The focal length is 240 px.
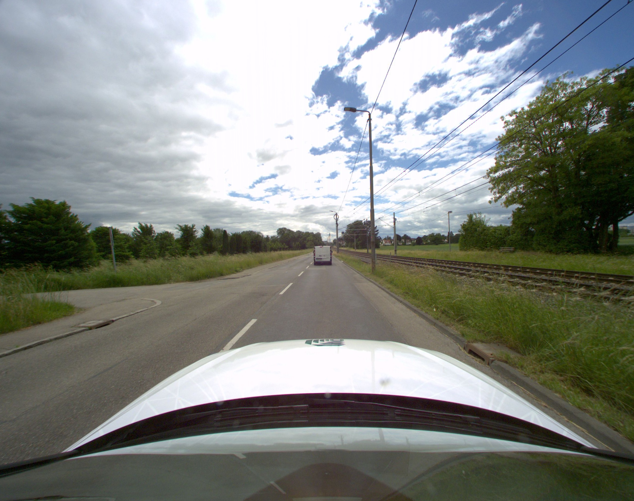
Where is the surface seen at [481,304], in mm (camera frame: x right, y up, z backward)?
(2513, -862, -3712)

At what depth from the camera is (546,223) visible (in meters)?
21.9

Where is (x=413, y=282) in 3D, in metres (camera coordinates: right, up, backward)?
(2.87, -1.03, -7.38)

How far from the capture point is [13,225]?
1205 centimetres

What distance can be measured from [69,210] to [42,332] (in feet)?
43.4

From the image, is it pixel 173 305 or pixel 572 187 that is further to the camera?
pixel 572 187

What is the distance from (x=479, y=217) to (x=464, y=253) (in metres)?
11.4

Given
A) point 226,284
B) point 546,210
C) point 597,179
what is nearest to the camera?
point 226,284

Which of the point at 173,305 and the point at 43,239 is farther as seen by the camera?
the point at 43,239

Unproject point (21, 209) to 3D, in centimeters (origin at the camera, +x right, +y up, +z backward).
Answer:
(-1589, 209, -1259)

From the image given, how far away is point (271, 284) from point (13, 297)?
7567 millimetres

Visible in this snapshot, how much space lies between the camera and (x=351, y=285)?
33.4 ft

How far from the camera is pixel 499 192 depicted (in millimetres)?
23484

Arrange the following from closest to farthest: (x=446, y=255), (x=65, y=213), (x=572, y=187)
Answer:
1. (x=65, y=213)
2. (x=572, y=187)
3. (x=446, y=255)

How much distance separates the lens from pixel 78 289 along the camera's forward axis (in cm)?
1049

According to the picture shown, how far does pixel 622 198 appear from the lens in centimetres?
1779

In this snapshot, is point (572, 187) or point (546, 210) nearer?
point (572, 187)

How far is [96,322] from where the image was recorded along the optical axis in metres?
5.67

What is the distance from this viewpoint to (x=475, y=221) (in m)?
34.1

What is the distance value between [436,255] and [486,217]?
1076cm

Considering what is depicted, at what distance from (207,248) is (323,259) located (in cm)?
1670

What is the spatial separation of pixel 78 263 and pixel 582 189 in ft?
120

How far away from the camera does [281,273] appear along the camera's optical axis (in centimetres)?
1681
